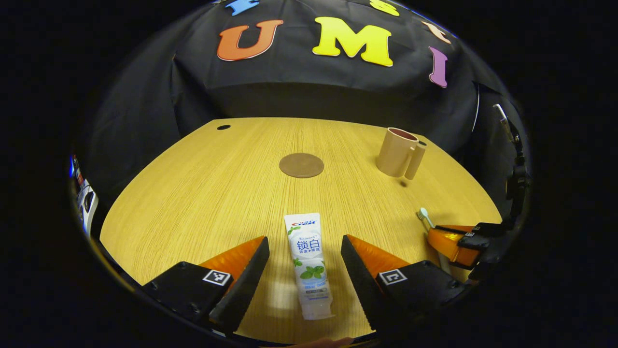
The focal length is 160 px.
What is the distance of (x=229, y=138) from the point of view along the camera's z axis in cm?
41.1

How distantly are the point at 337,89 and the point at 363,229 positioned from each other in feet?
1.899

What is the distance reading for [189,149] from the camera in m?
0.348

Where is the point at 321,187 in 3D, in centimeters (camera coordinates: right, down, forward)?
(2.5, 2.0, 26.2)

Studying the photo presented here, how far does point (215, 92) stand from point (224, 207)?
1.923ft

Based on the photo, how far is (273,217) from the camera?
0.663 ft

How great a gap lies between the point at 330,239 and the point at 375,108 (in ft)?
2.088

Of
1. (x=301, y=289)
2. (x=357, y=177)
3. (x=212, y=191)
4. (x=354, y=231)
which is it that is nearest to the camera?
(x=301, y=289)

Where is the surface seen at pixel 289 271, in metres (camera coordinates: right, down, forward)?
(-0.018, 0.119, 0.140)

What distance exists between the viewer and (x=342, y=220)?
0.671 feet

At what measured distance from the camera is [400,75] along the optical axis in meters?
0.436

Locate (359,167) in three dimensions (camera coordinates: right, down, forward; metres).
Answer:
(0.115, -0.022, 0.321)

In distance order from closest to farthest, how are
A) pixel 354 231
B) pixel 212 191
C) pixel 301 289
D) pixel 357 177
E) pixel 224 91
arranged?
pixel 301 289 → pixel 354 231 → pixel 212 191 → pixel 357 177 → pixel 224 91

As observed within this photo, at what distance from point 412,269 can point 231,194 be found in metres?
0.254

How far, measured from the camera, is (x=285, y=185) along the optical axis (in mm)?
259

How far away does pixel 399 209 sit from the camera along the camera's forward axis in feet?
0.729

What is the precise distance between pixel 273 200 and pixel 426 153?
571 millimetres

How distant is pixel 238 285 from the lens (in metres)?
0.064

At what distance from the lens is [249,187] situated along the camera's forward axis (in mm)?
249

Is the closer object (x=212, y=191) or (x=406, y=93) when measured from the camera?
(x=212, y=191)

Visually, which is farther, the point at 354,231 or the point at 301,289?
the point at 354,231

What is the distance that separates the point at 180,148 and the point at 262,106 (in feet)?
1.220

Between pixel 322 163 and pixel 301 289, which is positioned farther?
pixel 322 163
